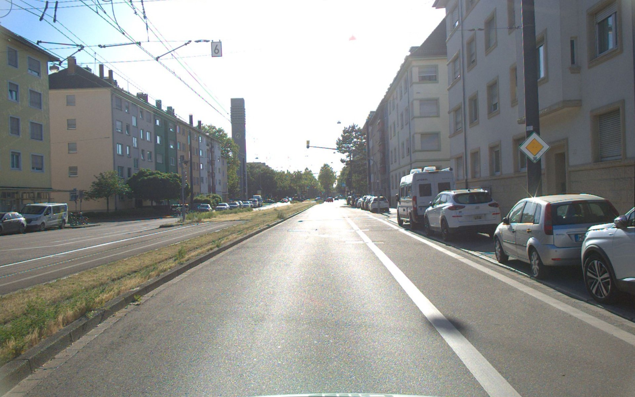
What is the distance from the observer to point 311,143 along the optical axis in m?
50.1

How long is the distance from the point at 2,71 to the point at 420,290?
46155 mm

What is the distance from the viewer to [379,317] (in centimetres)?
701

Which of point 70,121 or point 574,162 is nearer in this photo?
point 574,162

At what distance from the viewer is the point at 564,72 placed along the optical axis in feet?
58.3

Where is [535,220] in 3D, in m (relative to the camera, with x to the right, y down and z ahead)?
(4.12, 0.47, 10.30)

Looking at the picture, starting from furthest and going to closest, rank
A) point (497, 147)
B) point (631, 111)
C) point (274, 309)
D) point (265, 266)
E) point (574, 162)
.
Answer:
point (497, 147) → point (574, 162) → point (631, 111) → point (265, 266) → point (274, 309)

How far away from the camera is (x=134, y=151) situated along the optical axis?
240 ft

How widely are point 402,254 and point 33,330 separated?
10567mm

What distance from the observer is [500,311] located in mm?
7224

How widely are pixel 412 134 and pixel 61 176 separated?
142ft

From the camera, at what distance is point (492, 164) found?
27.8 meters

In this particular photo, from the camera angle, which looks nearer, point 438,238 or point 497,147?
point 438,238

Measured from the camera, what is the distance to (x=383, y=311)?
7.21m

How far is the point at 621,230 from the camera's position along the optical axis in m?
7.31

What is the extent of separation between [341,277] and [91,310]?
5.03 metres

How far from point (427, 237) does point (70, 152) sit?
5826 cm

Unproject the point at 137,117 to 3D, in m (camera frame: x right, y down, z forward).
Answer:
(-26.09, -10.48, 75.27)

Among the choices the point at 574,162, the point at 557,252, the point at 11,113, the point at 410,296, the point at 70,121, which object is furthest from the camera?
the point at 70,121

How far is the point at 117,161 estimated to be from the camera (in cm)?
6735

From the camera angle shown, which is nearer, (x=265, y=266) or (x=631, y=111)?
(x=265, y=266)

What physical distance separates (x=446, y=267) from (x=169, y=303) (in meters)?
6.38

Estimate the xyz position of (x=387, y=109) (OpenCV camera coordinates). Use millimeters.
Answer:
(8779, -11193, 72971)
